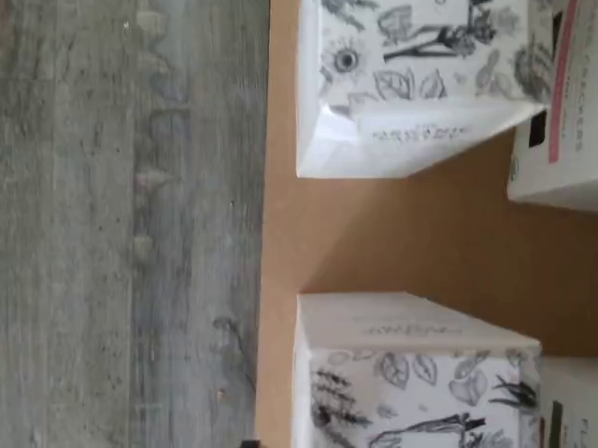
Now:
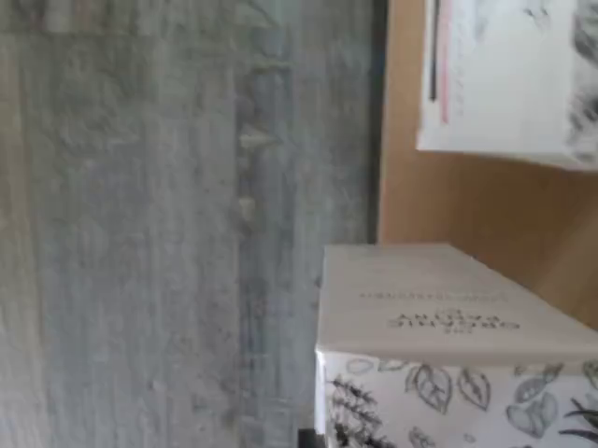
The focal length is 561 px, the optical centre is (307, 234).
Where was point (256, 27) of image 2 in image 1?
[156, 72]
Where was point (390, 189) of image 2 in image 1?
[271, 214]
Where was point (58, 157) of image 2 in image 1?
out of view
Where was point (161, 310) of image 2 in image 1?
[46, 354]
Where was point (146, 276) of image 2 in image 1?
[32, 317]
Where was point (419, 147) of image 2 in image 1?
[297, 173]
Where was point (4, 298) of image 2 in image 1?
out of view
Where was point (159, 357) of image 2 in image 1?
[42, 407]
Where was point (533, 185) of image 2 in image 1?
[411, 211]
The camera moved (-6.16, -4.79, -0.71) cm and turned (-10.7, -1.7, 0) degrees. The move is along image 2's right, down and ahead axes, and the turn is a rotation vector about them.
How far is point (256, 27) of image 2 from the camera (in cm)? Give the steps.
In image 1: (156, 72)
Lens distortion: small
With the camera's turn undone = (156, 72) rotated by (10.7, 1.7, 0) degrees = (163, -48)
Shift in x = 163 − 256 = -93 px
Pixels from centre = 163 − 307 = -144 px
Depth = (focal length × move right − pixels from centre × move ahead) ÷ shift = (561 × (-6.16) − (-144) × (-0.71)) ÷ (-93) = (-3455.76 − 102.24) ÷ (-93) = -3558 ÷ (-93) = 38.3 cm
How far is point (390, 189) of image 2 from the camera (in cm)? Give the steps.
In image 1: (271, 214)
Lens distortion: small
With the camera's turn undone = (271, 214) rotated by (10.7, 1.7, 0) degrees = (287, 107)
Shift in x = 287 − 390 = -103 px
Pixels from centre = 287 − 307 = -20 px
Depth = (focal length × move right − pixels from centre × move ahead) ÷ shift = (561 × (-6.16) − (-20) × (-0.71)) ÷ (-103) = (-3455.76 − 14.2) ÷ (-103) = -3469.96 ÷ (-103) = 33.7 cm
